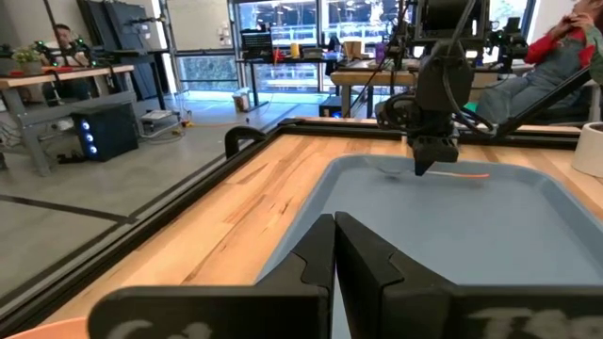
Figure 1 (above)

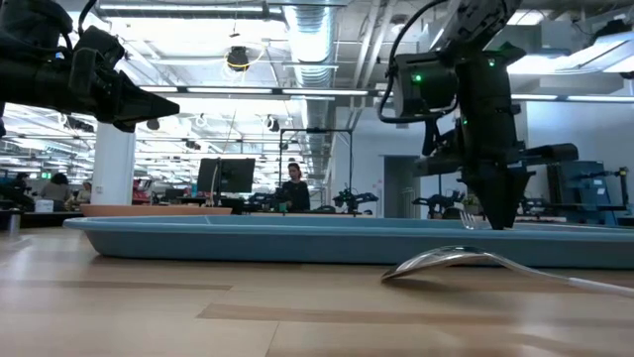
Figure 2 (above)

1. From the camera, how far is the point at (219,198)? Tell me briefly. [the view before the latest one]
Its depth is about 1.6 ft.
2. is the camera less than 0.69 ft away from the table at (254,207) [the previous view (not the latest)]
Nope
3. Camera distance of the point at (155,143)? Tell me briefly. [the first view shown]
Around 10.2 ft.
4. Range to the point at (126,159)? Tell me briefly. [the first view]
Maybe 9.0 ft.
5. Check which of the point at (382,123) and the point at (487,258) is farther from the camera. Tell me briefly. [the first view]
My answer is the point at (382,123).
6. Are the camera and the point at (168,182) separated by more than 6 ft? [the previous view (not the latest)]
Yep
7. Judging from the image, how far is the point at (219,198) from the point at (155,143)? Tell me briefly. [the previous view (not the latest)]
About 9.8 ft, straight-line.
